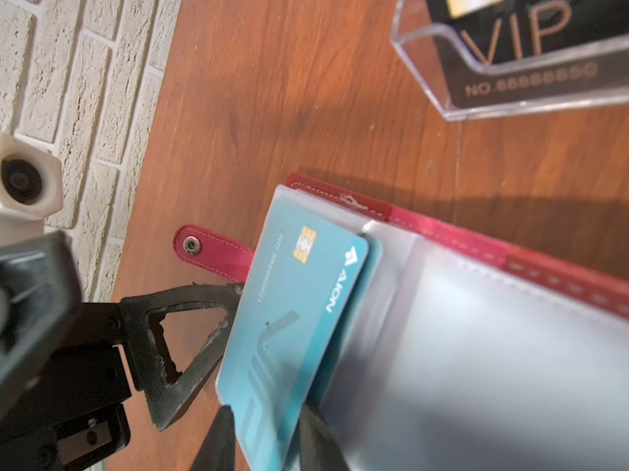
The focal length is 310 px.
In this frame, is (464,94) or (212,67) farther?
(212,67)

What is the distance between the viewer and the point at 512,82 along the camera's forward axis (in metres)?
0.080

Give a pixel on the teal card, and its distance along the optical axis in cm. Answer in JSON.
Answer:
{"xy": [297, 310], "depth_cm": 10.0}

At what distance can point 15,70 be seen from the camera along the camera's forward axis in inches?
14.08

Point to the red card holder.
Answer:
(464, 235)

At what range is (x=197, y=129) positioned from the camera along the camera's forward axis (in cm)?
26.7

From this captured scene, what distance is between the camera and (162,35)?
1.552 ft

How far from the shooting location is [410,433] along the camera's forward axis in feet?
0.239

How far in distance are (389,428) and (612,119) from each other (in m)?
0.078

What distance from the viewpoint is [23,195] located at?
0.124m

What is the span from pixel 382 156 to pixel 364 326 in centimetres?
5.9

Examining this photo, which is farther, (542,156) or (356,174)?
(356,174)

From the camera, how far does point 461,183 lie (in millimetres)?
95

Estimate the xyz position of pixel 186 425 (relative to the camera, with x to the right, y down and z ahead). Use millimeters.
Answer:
(-81, 112, 181)

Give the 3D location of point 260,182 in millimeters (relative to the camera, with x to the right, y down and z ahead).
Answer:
(-32, -28, 174)

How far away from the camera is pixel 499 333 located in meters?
0.069

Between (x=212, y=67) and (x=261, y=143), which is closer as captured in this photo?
(x=261, y=143)

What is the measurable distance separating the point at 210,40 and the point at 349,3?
0.193 meters

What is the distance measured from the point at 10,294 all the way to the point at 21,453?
78 mm
